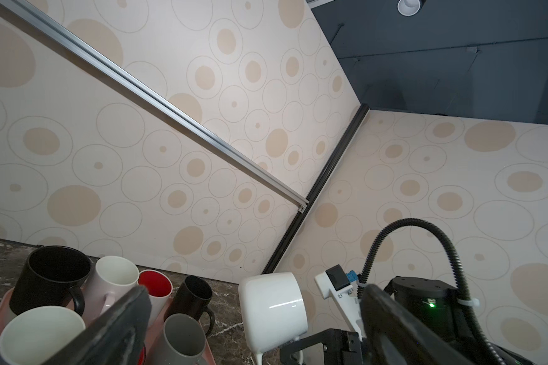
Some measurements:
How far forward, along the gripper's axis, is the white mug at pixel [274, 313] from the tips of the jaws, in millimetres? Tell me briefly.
Something like 108 millimeters.
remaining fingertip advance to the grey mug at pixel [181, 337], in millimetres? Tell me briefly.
163 millimeters from the fingertips.
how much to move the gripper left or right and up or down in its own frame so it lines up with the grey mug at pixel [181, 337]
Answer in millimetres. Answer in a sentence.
Move the gripper 134 millimeters to the left and 338 millimeters down.
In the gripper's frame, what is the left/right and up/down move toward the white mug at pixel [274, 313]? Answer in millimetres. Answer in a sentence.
It's 27 millimeters to the right and 184 millimeters down in the gripper's frame.
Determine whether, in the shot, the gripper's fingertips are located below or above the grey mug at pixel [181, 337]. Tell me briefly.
The gripper's fingertips appear above the grey mug at pixel [181, 337] in the shot.
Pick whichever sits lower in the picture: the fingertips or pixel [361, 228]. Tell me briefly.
In the picture, the fingertips appear lower than pixel [361, 228].
